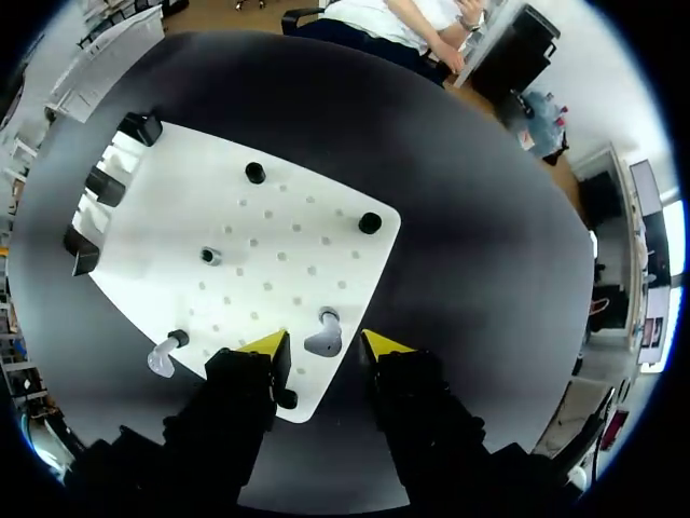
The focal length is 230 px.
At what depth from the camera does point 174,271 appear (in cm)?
12.8

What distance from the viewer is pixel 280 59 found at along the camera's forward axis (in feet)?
0.566

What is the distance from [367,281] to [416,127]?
14.1 cm

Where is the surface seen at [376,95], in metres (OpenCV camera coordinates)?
(0.041, -0.144, 0.173)

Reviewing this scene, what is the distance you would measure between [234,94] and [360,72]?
125 mm

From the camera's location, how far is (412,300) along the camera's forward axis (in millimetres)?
146

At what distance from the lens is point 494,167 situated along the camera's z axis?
175 mm

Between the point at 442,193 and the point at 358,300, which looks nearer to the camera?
the point at 358,300

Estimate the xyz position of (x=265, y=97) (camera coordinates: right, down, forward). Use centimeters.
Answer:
(-5.8, -13.5, 16.2)

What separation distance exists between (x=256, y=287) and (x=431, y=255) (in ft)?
0.395

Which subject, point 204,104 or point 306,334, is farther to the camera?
point 204,104

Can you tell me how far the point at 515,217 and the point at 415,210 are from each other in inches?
4.72

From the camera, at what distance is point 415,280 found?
149 mm

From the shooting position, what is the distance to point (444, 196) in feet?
0.530

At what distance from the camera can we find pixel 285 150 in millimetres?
155

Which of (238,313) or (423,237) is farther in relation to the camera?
(423,237)

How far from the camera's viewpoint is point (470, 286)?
15.3 cm

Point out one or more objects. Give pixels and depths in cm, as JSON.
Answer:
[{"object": "earbud", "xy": [321, 340], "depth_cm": 10.2}]
